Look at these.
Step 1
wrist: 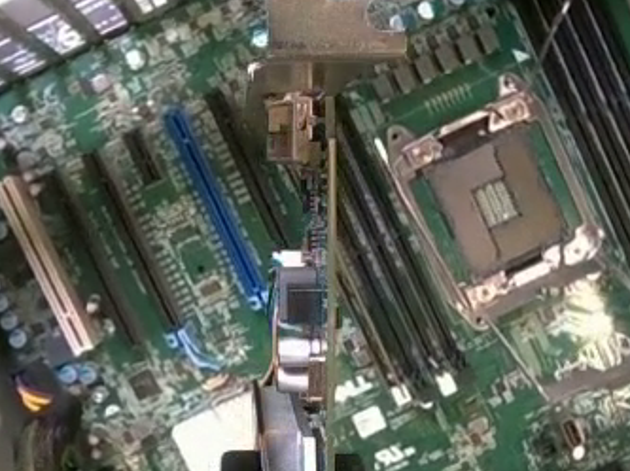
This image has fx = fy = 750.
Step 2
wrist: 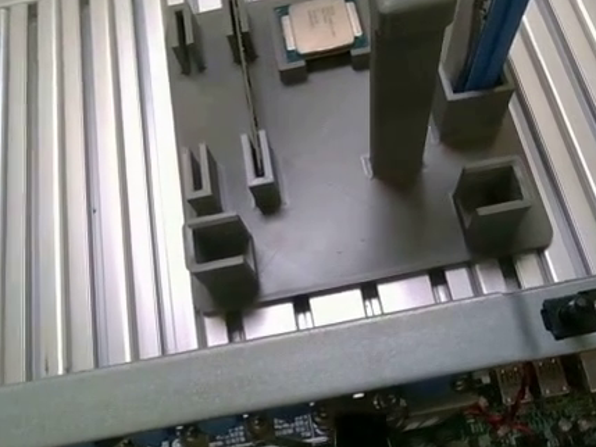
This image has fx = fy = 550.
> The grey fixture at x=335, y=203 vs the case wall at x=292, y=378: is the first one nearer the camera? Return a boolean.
False
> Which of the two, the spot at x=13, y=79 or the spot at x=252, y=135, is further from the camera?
spot at x=13, y=79
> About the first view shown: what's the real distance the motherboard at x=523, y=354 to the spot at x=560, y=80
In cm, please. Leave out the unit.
12.5
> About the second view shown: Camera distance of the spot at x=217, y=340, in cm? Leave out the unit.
30.8
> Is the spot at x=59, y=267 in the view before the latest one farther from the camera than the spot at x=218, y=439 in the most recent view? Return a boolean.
True
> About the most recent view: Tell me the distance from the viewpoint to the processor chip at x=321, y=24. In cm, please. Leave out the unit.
36.2
